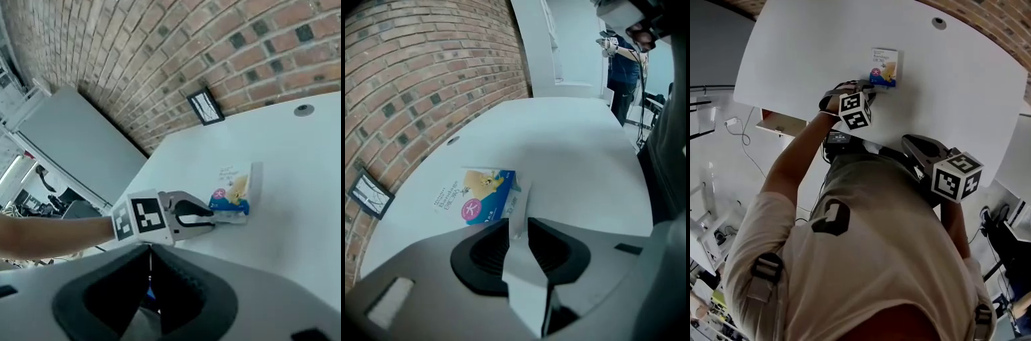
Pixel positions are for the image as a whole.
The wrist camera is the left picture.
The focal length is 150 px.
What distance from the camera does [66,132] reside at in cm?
88.6

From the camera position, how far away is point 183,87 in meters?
0.601

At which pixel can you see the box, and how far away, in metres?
(234,190), 0.321 metres

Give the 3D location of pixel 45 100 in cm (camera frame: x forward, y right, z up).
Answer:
(127.6, -138.8, 81.5)

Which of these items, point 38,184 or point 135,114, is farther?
point 38,184

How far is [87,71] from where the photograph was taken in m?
0.783

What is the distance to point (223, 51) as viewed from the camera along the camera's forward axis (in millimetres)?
401

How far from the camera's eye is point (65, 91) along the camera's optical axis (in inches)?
34.20

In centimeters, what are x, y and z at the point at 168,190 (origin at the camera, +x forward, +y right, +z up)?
(53.8, -0.9, -7.0)

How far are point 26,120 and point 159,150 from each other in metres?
0.923

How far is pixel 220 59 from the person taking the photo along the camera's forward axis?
430 millimetres

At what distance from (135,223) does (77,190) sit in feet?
3.510

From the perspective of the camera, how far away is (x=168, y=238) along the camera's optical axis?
0.212 m

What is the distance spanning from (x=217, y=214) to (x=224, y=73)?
464 millimetres

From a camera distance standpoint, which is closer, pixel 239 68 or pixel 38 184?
pixel 239 68

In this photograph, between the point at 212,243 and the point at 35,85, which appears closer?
the point at 212,243

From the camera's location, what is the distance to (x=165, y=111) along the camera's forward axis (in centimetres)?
78.9

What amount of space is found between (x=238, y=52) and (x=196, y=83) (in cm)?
20.7
